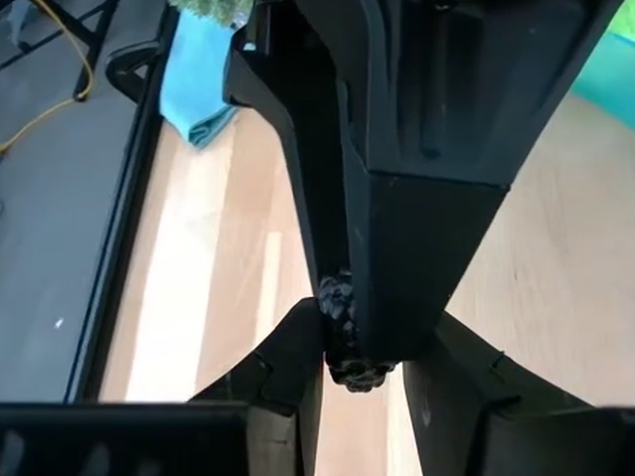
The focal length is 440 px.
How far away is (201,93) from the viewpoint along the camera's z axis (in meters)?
0.397

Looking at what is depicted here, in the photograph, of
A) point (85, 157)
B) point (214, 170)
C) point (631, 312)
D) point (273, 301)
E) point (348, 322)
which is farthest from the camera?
point (85, 157)

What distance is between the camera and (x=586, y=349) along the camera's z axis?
0.646ft

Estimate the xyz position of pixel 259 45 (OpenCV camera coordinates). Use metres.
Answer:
(-0.017, -0.055, 0.126)

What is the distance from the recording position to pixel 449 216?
7.1 centimetres

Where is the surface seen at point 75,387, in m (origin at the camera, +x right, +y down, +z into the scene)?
(-0.183, 0.114, 0.335)

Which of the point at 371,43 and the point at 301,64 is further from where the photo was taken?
the point at 301,64

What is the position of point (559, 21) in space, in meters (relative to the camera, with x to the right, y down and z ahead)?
(0.034, -0.031, 0.062)

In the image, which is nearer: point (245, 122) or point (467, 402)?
point (467, 402)

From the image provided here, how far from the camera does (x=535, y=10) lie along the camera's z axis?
6.1 centimetres

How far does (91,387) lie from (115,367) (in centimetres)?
2.3

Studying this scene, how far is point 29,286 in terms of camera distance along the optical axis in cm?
202.0

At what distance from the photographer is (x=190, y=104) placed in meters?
0.399

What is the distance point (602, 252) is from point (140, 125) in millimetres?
400

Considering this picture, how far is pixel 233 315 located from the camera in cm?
30.6

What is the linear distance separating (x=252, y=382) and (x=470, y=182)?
0.044m

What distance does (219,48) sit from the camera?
1.329 ft

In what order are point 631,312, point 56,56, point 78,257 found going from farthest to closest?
point 56,56
point 78,257
point 631,312

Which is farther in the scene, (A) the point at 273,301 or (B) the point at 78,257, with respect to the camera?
(B) the point at 78,257

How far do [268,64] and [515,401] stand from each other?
10.4 centimetres

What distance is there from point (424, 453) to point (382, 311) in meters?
0.032

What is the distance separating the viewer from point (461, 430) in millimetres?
70
